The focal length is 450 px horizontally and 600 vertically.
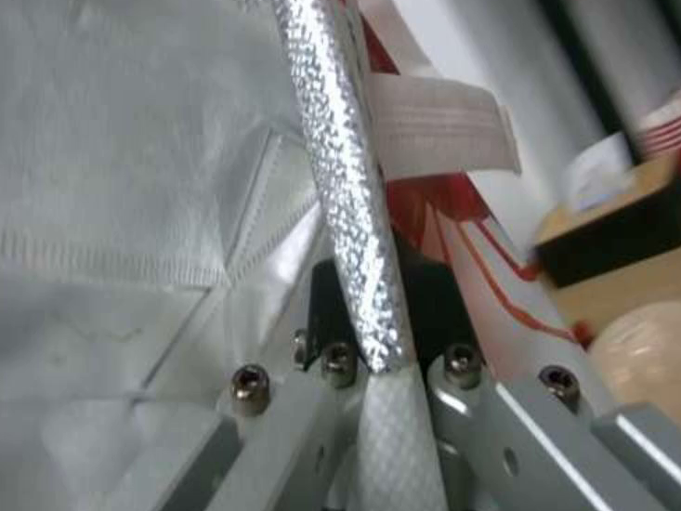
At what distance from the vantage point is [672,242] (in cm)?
65.2

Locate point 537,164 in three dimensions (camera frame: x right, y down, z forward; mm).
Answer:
(377, -130, 857)

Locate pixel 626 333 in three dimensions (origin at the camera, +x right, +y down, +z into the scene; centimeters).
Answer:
(33.3, 6.8, 52.5)

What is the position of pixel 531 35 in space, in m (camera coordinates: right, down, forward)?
(0.398, -0.343, 0.920)

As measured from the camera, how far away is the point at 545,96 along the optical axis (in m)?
0.908

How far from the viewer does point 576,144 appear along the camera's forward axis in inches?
36.60

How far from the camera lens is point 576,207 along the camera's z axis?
74.3 cm

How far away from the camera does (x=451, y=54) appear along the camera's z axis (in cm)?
80.9

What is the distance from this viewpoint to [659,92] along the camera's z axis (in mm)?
1062

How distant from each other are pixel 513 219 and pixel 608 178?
168mm

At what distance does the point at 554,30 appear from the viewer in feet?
2.746

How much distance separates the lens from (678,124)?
3.141 feet

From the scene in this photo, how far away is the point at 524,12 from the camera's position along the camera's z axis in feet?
3.025
